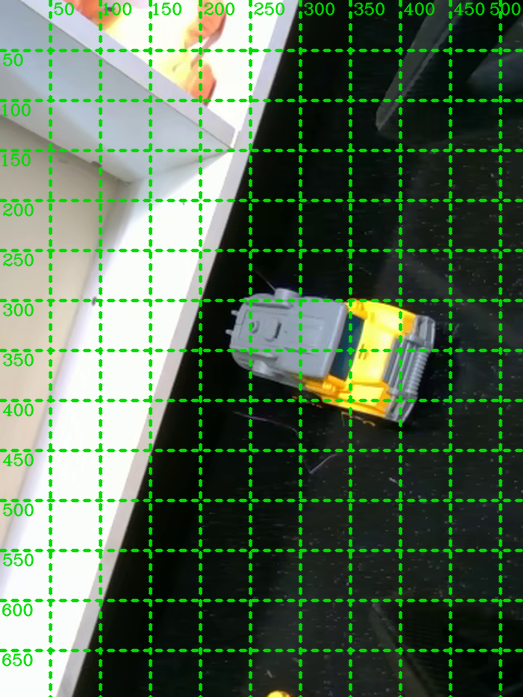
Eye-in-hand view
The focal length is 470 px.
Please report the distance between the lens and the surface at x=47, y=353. 0.436m.
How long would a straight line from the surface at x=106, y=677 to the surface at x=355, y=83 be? 0.560m.
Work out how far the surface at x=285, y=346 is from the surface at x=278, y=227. 0.189m.
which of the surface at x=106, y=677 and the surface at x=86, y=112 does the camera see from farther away The surface at x=106, y=677.
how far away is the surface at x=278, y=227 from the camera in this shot 0.406m.
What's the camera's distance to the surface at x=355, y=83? 0.383m.
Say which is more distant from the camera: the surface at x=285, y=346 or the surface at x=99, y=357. The surface at x=99, y=357.
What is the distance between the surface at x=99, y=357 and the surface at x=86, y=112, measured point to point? 0.171m.
